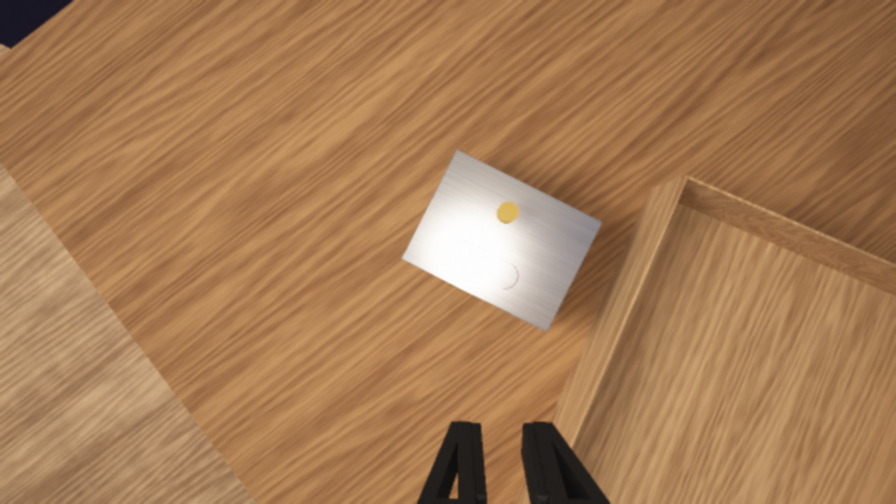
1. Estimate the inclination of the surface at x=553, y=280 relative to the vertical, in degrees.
roughly 90 deg
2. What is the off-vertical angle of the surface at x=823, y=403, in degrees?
roughly 90 deg
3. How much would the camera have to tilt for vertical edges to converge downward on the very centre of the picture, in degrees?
roughly 1 deg
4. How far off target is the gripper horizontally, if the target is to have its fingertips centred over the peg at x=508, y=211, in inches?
roughly 3 inches
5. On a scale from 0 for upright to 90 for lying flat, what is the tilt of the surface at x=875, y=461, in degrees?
roughly 0 deg
